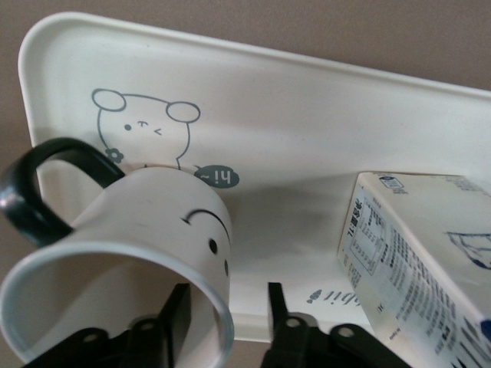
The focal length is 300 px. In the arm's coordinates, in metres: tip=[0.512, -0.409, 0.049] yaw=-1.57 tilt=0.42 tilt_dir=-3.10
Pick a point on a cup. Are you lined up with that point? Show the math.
Cup: pixel (154, 222)
Going straight down, the gripper lands at: (231, 238)
Error right in the image ~ -0.025 m
Error up in the image ~ 0.068 m
Image right, in the arm's axes = (cos(yaw), sin(yaw)) = (cos(-1.57), sin(-1.57)) = (0.001, -1.000)
Image up, in the arm's axes = (-sin(yaw), cos(yaw)) = (1.000, 0.001)
Move = error right * image right + error up * image up = -0.025 * (0.001, -1.000) + 0.068 * (1.000, 0.001) = (0.068, 0.025) m
Goal = tip + move = (0.512, -0.409) + (0.068, 0.025) = (0.580, -0.384) m
Distance to move = sqrt(0.068**2 + 0.025**2) = 0.072 m
Lined up (within 0.02 m)? 0.072 >= 0.02, so no
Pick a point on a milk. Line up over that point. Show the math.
Milk: pixel (414, 261)
Going straight down, the gripper lands at: (231, 238)
Error right in the image ~ 0.087 m
Error up in the image ~ 0.037 m, after correcting for the viewing angle (in raw pixels, the point is below the landing spot)
Image right, in the arm's axes = (cos(yaw), sin(yaw)) = (cos(-1.57), sin(-1.57)) = (0.001, -1.000)
Image up, in the arm's axes = (-sin(yaw), cos(yaw)) = (1.000, 0.001)
Move = error right * image right + error up * image up = 0.087 * (0.001, -1.000) + 0.037 * (1.000, 0.001) = (0.037, -0.087) m
Goal = tip + move = (0.512, -0.409) + (0.037, -0.087) = (0.549, -0.496) m
Distance to move = sqrt(0.037**2 + (-0.087)**2) = 0.095 m
Lined up before moving (within 0.02 m)? 0.095 >= 0.02, so no
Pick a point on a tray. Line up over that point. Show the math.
Tray: pixel (307, 138)
Going straight down, the gripper lands at: (231, 238)
Error right in the image ~ 0.048 m
Error up in the image ~ 0.072 m
Image right, in the arm's axes = (cos(yaw), sin(yaw)) = (cos(-1.57), sin(-1.57)) = (0.001, -1.000)
Image up, in the arm's axes = (-sin(yaw), cos(yaw)) = (1.000, 0.001)
Move = error right * image right + error up * image up = 0.048 * (0.001, -1.000) + 0.072 * (1.000, 0.001) = (0.072, -0.048) m
Goal = tip + move = (0.512, -0.409) + (0.072, -0.048) = (0.584, -0.457) m
Distance to move = sqrt(0.072**2 + (-0.048)**2) = 0.087 m
Lined up before moving (within 0.02 m)? 0.087 >= 0.02, so no
